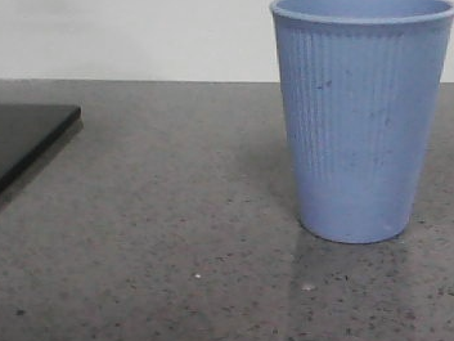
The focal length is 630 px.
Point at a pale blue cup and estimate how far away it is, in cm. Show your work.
Location: (363, 112)
Endpoints: (284, 117), (432, 117)
Span in pixels = 432 − 284 = 148 px
Physical span ≈ 6.6 cm
Depth = focal length × physical span ÷ span in pixels = 630 × 6.6 ÷ 148 = 28.1 cm
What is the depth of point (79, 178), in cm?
38.2
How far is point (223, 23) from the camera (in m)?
0.549
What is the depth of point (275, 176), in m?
0.384
